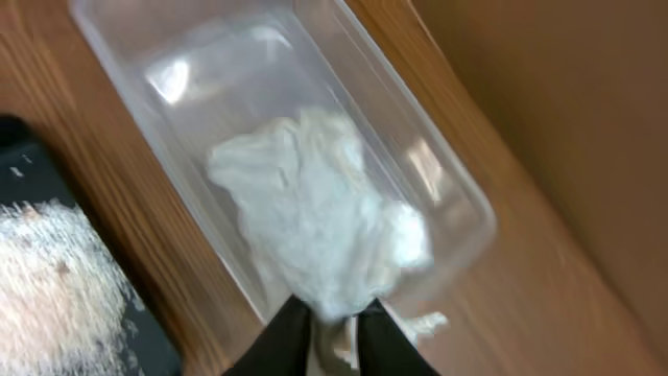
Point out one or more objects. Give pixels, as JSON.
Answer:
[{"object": "clear tub", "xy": [188, 73]}, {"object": "crumpled white napkin", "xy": [318, 224]}]

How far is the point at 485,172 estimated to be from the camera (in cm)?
39.4

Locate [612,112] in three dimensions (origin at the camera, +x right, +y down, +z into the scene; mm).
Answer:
(236, -66, 286)

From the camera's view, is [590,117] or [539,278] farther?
[539,278]

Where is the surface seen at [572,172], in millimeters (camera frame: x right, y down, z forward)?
(248, -17, 351)

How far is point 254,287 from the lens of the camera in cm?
31.4

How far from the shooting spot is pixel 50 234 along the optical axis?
29.0 centimetres

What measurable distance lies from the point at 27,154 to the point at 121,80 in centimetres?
10.5

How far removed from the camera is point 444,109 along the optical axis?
0.41 m

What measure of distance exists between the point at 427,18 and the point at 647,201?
1.001 feet

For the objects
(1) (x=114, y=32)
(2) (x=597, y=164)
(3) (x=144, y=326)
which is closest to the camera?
(3) (x=144, y=326)

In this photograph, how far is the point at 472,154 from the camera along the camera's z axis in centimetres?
39.8

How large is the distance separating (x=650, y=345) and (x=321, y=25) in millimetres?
499

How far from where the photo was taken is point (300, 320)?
0.253 feet

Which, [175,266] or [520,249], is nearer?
[175,266]

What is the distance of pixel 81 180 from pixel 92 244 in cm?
6.2

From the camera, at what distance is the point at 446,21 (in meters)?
0.40

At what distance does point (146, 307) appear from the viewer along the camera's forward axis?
0.29 metres
